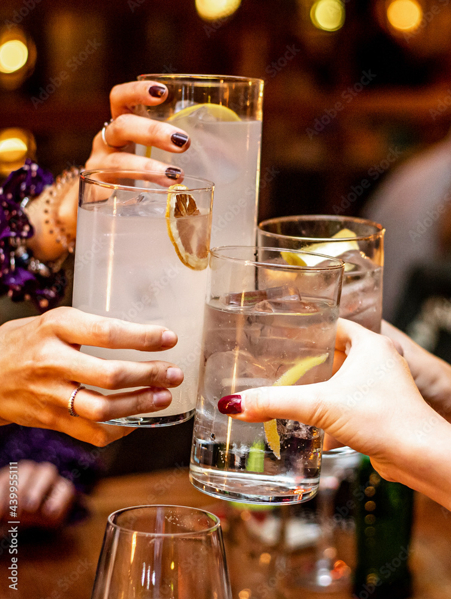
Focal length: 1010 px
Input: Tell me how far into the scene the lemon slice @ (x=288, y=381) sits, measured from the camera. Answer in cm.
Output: 54.0
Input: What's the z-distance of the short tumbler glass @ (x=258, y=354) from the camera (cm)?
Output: 53.7
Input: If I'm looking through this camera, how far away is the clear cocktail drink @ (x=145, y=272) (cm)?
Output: 56.6
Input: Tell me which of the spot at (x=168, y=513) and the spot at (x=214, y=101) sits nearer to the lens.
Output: spot at (x=168, y=513)
